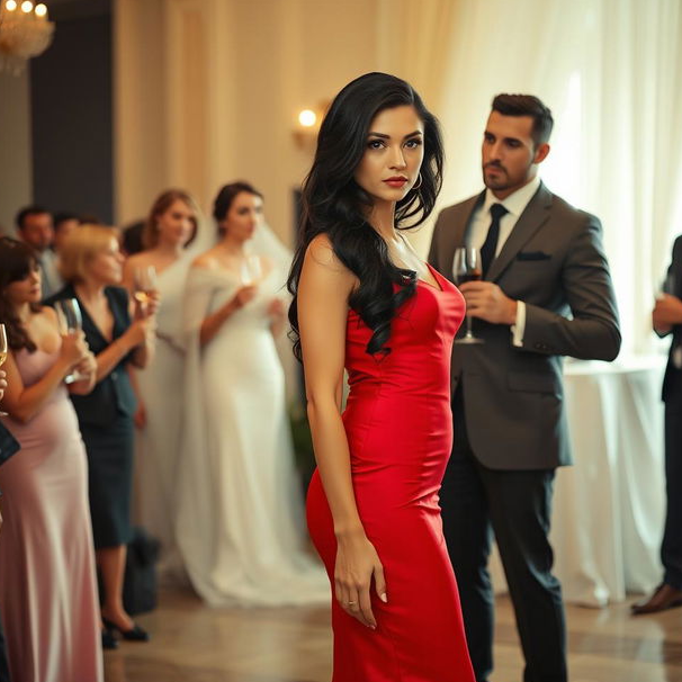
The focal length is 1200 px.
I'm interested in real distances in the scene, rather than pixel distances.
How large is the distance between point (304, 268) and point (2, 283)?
1.70m

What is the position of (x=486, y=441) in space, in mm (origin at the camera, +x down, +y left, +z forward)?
(281, -407, 3347)

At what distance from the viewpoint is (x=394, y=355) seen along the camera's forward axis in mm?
2283

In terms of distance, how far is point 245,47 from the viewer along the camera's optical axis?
869 cm

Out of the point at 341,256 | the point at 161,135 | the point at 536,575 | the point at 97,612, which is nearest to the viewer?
the point at 341,256

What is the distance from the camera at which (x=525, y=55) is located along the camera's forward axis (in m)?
5.88

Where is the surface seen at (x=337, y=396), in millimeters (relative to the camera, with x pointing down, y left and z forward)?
(103, 7, 2207)

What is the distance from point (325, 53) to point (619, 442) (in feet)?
12.9

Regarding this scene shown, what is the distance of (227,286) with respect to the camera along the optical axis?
5881mm

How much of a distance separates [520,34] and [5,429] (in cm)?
364

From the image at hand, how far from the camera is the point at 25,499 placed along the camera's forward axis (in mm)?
3733

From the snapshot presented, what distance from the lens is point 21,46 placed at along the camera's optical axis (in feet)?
18.6

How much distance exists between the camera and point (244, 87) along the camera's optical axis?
8.69 metres

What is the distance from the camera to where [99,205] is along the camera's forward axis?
11678 millimetres

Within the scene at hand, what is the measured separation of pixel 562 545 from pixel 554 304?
7.52 feet

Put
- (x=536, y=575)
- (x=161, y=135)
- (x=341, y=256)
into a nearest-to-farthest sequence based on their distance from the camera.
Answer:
(x=341, y=256), (x=536, y=575), (x=161, y=135)

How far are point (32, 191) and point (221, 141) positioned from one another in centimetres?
358

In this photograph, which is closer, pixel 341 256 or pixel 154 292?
pixel 341 256

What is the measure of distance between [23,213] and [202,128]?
5.55ft

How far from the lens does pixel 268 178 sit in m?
8.53

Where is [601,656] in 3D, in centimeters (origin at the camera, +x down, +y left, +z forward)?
(115, -95, 437)

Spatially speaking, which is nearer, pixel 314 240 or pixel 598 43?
pixel 314 240

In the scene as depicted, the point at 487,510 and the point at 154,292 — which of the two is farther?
the point at 154,292
